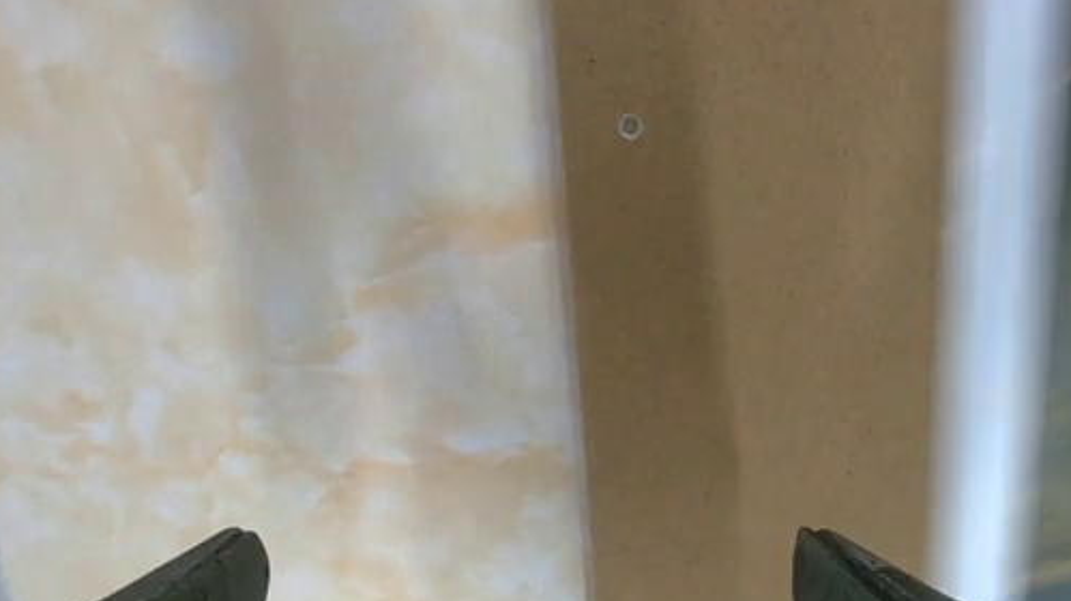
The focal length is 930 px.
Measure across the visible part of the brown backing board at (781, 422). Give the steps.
Actual size ≈ 6.2 cm
Endpoints: (587, 422), (928, 422)
Size in pixels = 928 - 587 = 341 px
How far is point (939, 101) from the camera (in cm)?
14.8
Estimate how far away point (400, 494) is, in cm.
19.8
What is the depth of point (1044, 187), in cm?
14.9
